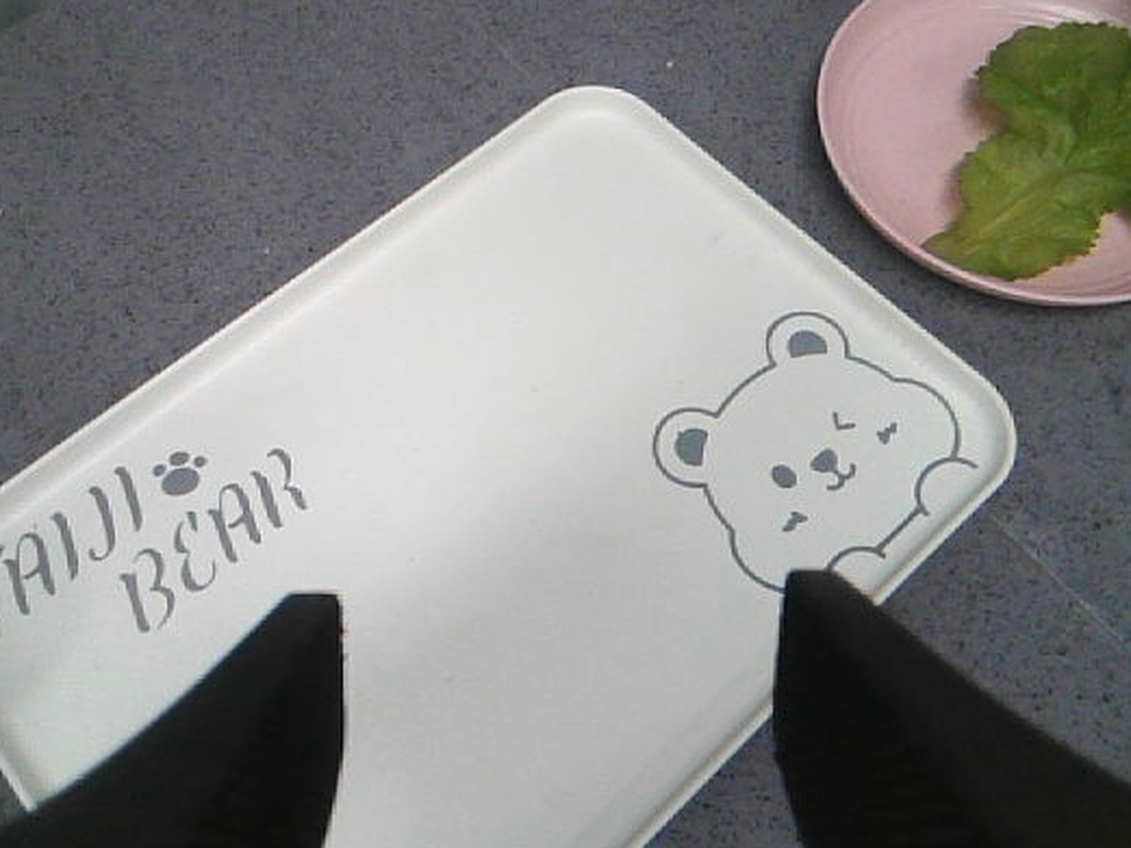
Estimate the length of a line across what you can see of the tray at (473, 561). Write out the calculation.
True size ≈ 25.9 cm
Edges: (232, 324), (699, 784)
Size in pixels = √((699 - 232)² + (784 - 324)²) = 656 px
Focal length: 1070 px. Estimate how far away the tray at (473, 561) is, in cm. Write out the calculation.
Depth = focal length · true size / size in pixels = 1070 · 25.9 / 656 = 42.2 cm
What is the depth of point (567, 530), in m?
0.418
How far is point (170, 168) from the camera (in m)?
0.503
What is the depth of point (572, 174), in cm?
49.4
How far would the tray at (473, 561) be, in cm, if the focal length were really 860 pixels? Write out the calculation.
Depth = focal length · true size / size in pixels = 860 · 25.9 / 656 = 34.0 cm
